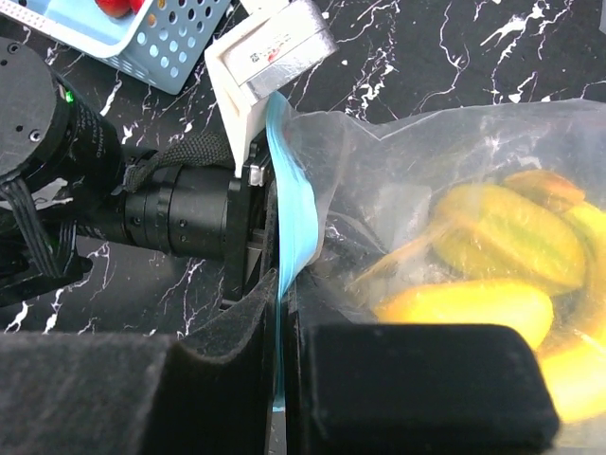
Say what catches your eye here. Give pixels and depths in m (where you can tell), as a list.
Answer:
- zip-top bag [407, 171]: 0.284 m
- yellow fake food [492, 238]

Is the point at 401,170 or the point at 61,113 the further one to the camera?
the point at 401,170

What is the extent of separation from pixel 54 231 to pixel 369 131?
0.733ft

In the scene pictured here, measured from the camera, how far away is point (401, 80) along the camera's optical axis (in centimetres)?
29.6

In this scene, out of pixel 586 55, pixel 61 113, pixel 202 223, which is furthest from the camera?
pixel 586 55

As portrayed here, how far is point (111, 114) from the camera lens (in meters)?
0.351

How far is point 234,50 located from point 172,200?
81mm

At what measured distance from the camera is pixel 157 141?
0.335 m

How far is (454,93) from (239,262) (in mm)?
216

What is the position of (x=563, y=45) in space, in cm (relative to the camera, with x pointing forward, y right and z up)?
(27.3, 19.3, 13.7)

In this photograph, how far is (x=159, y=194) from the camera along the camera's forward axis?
188mm

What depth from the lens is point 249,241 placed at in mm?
185

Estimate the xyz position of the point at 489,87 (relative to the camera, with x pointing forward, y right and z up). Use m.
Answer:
(0.281, 0.141, 0.109)

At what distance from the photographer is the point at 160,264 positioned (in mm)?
318

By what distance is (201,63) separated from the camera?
1.106 ft

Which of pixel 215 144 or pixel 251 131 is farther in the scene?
pixel 215 144

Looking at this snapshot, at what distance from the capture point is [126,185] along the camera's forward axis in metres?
0.186

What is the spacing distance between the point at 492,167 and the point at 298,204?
0.614ft
